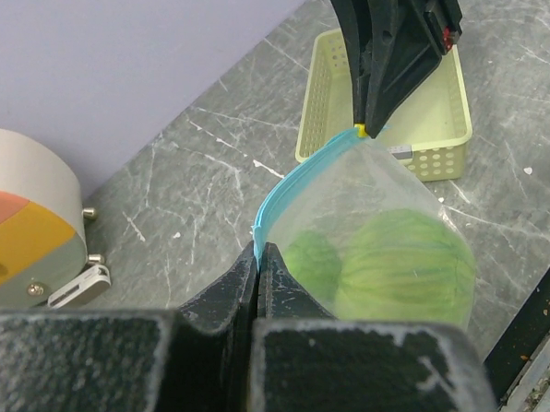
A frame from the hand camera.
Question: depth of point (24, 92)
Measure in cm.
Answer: Around 59.6 cm.

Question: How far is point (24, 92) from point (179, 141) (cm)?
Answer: Around 26.8 cm.

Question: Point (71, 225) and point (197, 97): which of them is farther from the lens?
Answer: Point (197, 97).

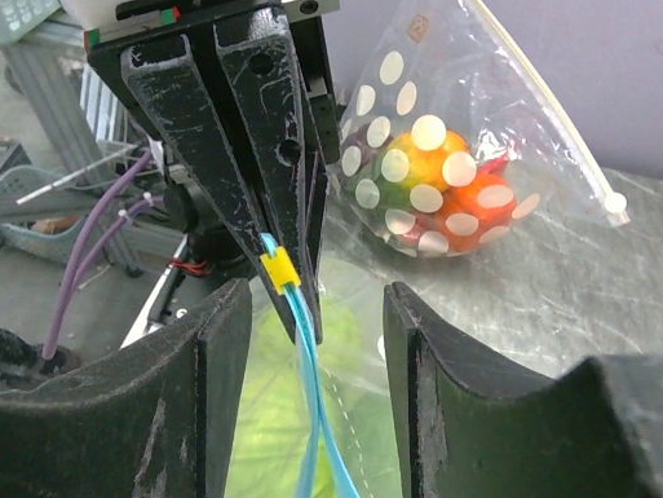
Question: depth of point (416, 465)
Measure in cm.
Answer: Around 9.5 cm.

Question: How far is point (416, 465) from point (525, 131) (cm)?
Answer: Around 36.1 cm.

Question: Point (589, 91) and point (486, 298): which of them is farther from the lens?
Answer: Point (589, 91).

